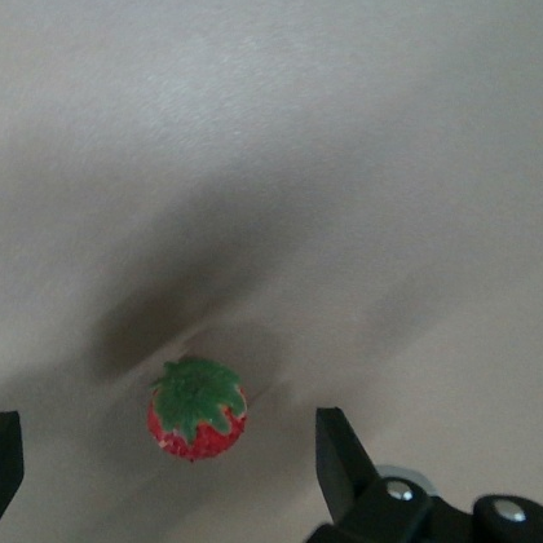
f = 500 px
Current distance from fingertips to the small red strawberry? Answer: 10mm
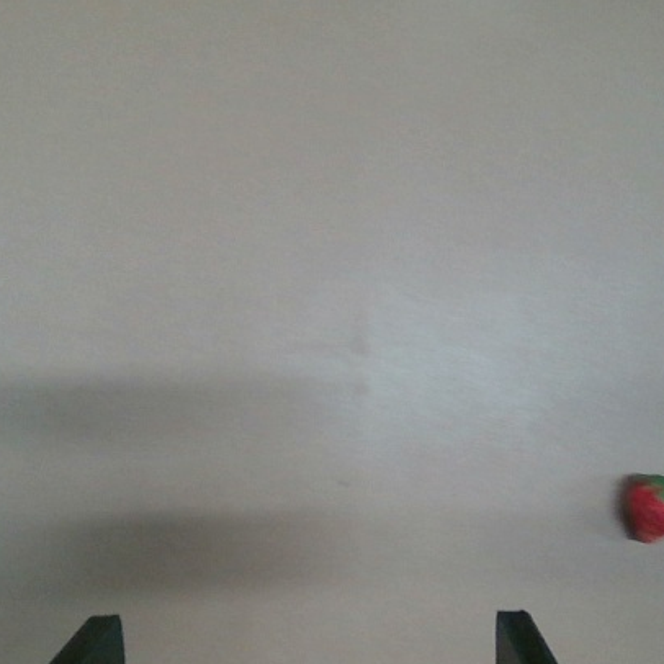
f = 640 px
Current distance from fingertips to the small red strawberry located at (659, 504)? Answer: 235mm
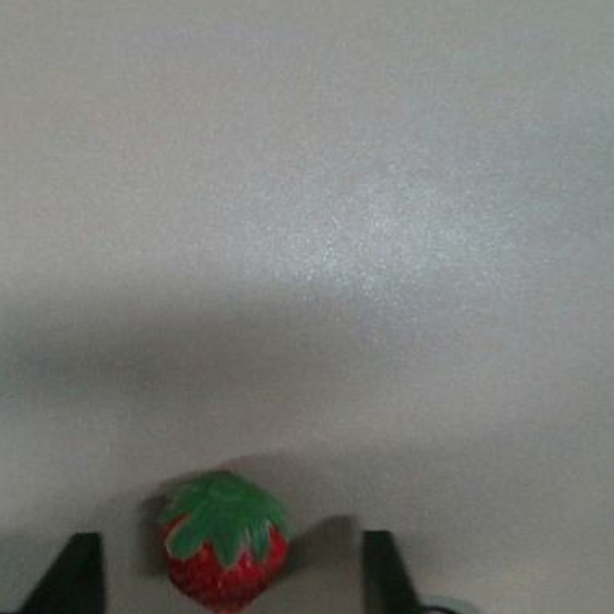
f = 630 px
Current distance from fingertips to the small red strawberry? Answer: 22mm
